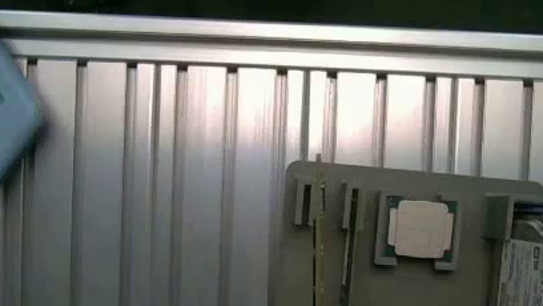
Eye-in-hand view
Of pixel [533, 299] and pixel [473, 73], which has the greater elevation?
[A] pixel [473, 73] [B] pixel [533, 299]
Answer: B
